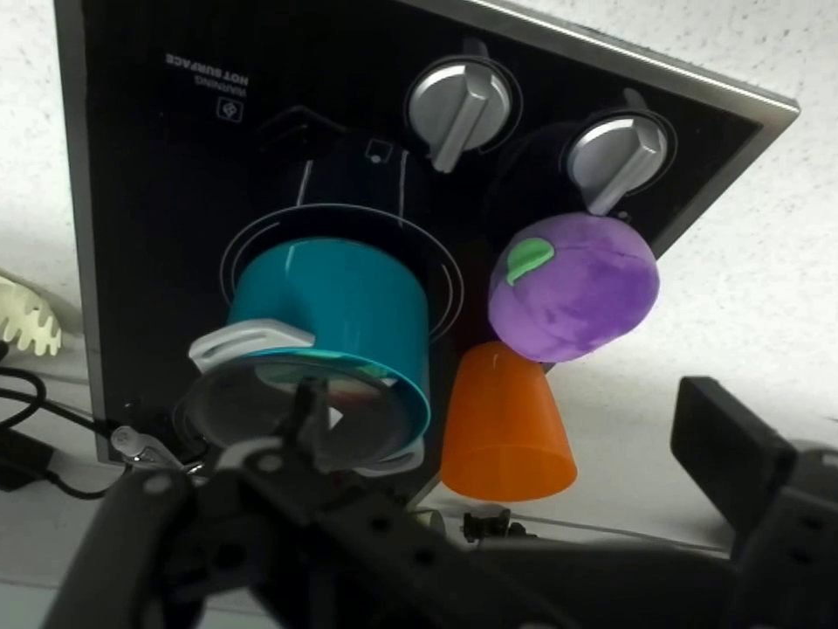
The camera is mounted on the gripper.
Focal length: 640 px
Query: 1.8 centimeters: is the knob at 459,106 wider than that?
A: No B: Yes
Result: B
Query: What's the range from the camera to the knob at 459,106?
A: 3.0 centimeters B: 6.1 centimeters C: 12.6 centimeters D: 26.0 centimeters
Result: D
